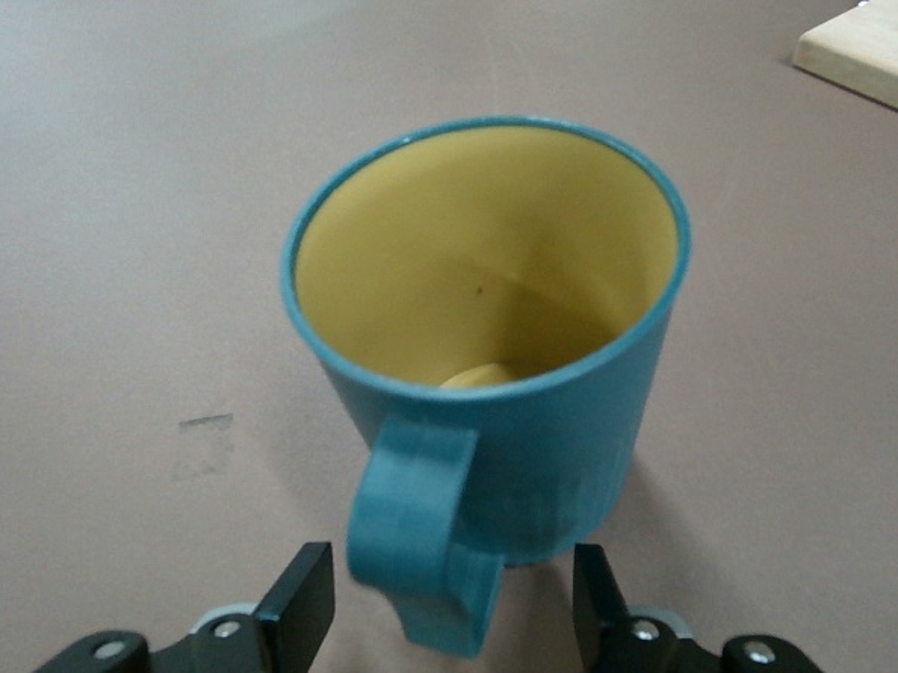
* **Gripper-view vertical move to the board seen at [892, 52]:** Up
* **in-plane offset from the gripper axis to the cup seen at [499, 334]:** Right: 0.014m, then up: 0.071m
